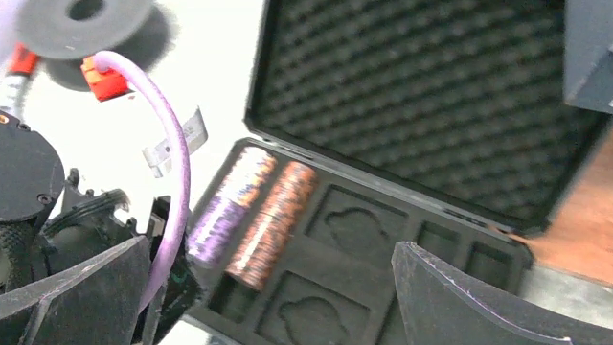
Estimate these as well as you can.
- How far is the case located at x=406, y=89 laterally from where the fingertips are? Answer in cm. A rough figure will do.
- 12 centimetres to the right
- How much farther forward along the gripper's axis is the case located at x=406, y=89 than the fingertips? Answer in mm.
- 253 millimetres
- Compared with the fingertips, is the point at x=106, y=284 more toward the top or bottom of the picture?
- bottom
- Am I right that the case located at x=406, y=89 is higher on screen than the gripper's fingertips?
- yes
